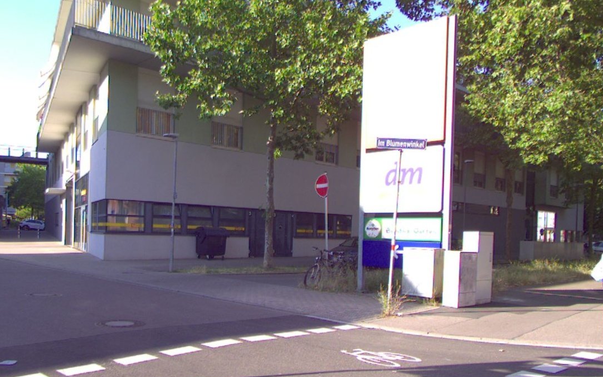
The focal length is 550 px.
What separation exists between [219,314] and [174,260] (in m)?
13.6

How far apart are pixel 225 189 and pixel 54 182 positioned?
27293mm

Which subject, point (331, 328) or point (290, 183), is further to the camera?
point (290, 183)

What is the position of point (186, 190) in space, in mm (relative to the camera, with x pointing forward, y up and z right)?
(24610, -53, -5181)

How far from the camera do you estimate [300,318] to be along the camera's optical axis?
9.54 metres

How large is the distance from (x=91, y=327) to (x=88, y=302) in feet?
8.57

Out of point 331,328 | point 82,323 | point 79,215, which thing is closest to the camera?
point 82,323

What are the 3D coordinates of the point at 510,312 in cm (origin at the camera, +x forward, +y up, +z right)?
(1111, -227, 387)

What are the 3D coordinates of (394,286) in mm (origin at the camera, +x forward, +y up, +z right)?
(14420, -2387, 2299)

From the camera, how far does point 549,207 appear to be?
186 ft

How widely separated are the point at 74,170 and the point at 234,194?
39.4 ft

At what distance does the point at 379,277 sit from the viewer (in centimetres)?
1510

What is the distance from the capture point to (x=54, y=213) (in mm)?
46352

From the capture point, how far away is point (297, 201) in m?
30.2

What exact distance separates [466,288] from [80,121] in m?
24.3

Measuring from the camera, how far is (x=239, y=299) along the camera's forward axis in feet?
38.5

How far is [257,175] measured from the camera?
28.0 m

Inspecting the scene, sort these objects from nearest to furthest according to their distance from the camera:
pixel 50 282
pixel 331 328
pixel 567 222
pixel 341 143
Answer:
pixel 331 328 → pixel 50 282 → pixel 341 143 → pixel 567 222

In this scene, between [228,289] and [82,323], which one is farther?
[228,289]

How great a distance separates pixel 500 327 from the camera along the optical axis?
9.79 meters

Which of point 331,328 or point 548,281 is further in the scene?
point 548,281

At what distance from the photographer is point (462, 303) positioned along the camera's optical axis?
11864 millimetres

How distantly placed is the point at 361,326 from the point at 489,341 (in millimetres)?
1852
